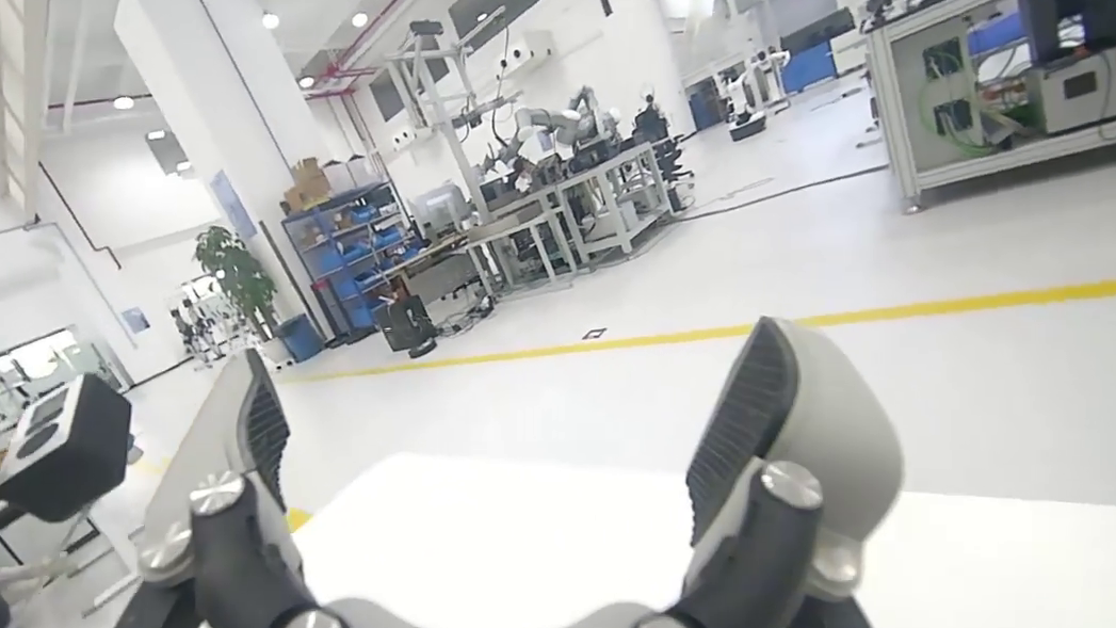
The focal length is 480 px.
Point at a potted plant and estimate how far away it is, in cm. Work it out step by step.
Pixel: (222, 254)
Edge pixels: (204, 232), (276, 322)
Size in the image = sqrt((276 - 204)**2 + (322 - 232)**2) = 115 px
Real size ~ 123.2 cm
Depth = focal length * real size / size in the image = 480 * 123.2 / 115 = 514.2 cm
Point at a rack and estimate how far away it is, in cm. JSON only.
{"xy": [350, 238], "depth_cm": 516.5}
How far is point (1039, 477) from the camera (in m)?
0.981
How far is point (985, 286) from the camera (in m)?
1.612
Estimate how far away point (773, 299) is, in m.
2.194
